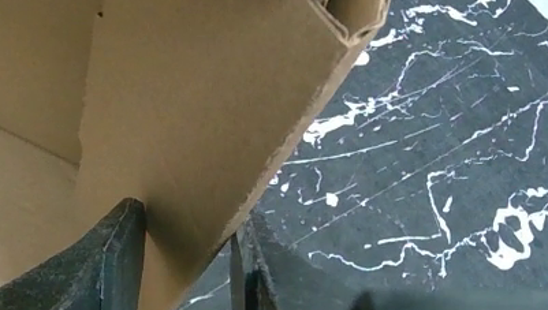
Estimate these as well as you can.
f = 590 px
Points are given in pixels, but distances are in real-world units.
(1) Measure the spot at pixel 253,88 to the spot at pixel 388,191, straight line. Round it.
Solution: About 22 cm.
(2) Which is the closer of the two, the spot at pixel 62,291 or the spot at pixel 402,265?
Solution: The spot at pixel 62,291.
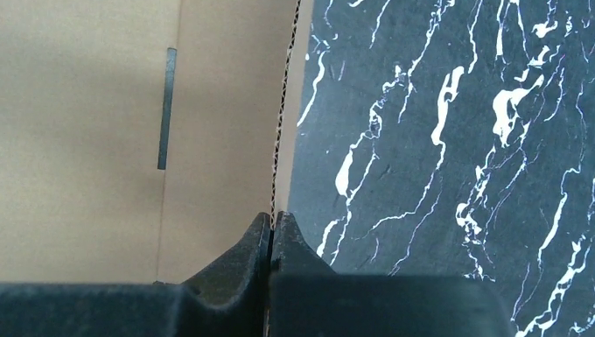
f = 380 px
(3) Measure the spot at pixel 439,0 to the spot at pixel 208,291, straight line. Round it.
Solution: About 23 cm.
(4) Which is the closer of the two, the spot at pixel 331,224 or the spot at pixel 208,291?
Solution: The spot at pixel 208,291.
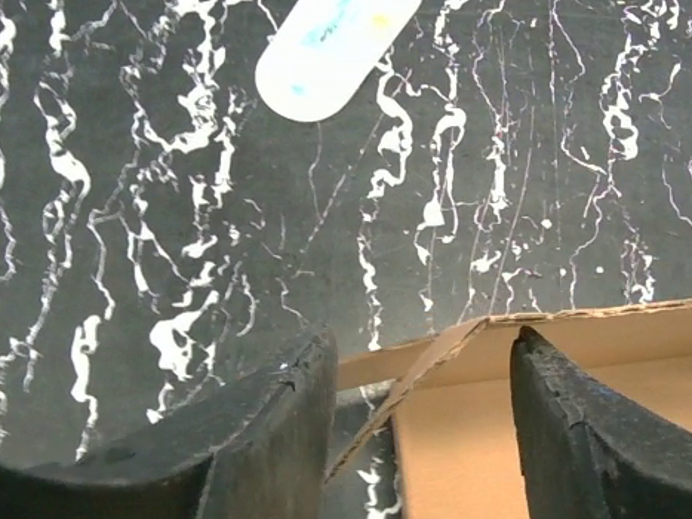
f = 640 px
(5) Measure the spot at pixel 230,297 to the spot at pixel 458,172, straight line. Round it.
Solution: About 18 cm.
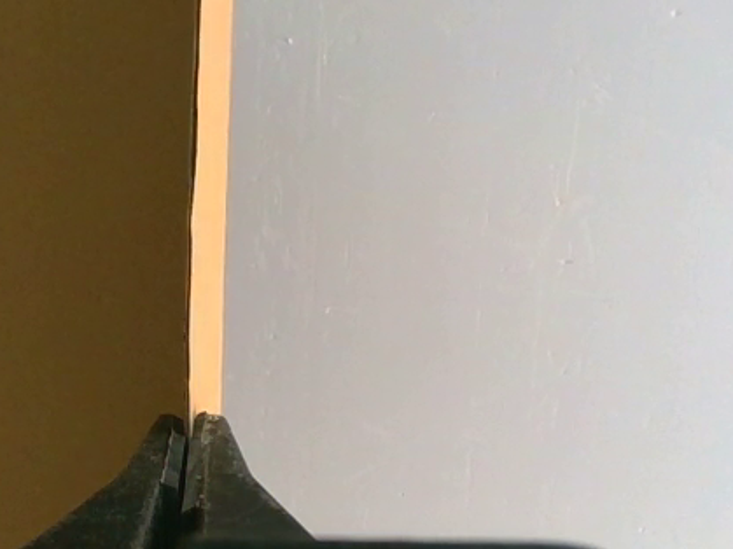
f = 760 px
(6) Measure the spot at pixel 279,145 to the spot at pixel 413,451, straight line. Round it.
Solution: About 25 cm.
